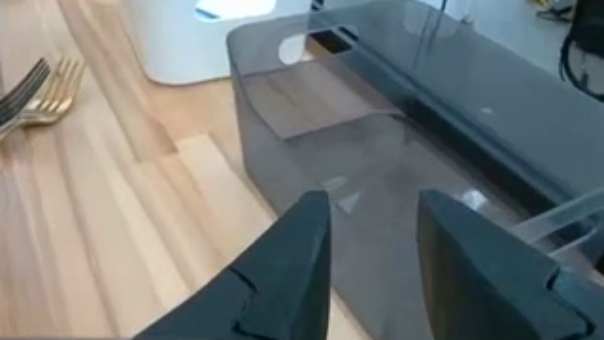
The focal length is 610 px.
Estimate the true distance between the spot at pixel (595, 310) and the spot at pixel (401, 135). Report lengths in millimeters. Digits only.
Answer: 344
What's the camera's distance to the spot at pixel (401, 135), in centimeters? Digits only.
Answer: 40.6
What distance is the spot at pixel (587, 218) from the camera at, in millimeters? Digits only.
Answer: 245
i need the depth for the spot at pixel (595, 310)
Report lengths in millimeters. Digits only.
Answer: 65
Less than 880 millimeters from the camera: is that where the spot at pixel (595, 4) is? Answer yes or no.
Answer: No.
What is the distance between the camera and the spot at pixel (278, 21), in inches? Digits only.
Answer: 13.7
